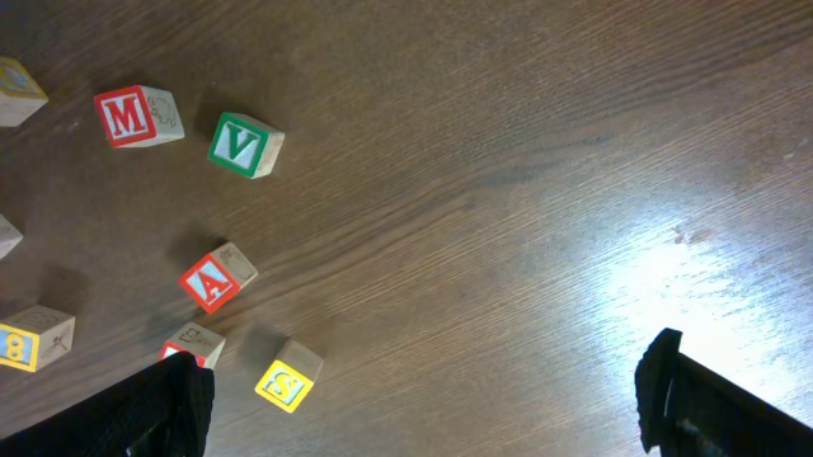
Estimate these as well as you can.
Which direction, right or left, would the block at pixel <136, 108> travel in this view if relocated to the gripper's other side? Right
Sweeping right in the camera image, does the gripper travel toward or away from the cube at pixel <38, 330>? Away from
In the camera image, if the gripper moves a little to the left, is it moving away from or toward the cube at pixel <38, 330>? Toward
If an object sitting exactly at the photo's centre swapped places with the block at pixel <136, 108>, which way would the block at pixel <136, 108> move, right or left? Right
